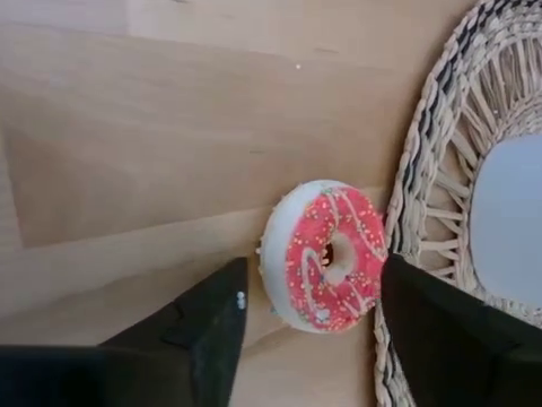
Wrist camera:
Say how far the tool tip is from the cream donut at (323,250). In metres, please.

roughly 0.009 metres

